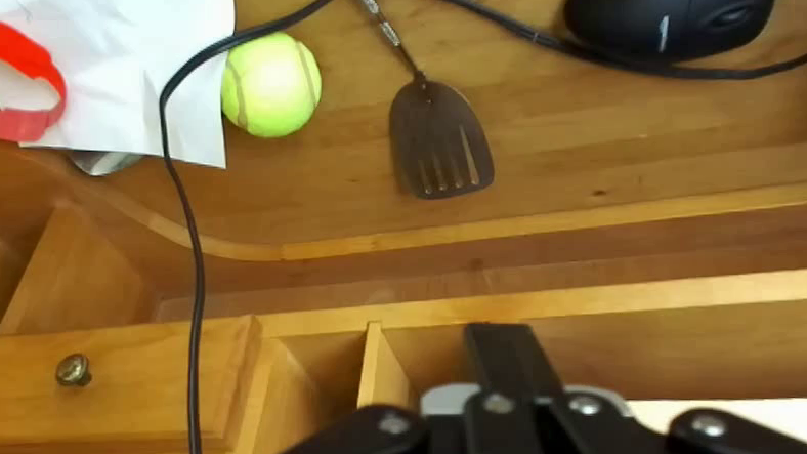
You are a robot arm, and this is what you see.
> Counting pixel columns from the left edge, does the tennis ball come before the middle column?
Yes
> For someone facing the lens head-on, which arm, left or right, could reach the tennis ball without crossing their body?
Right
